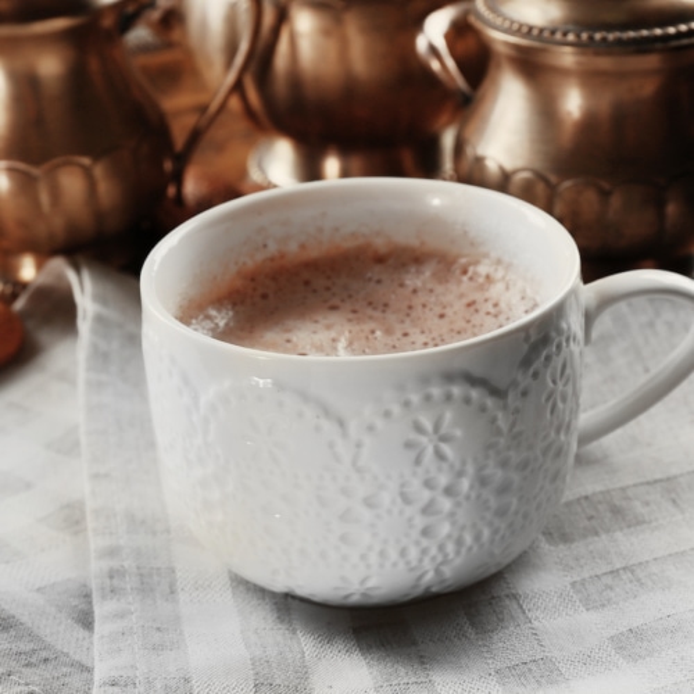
| the hot chocolate near x=362, y=301 depth from viewpoint | 42.0 cm. |
| the hot chocolate near x=362, y=301 len | 7.9 cm. |
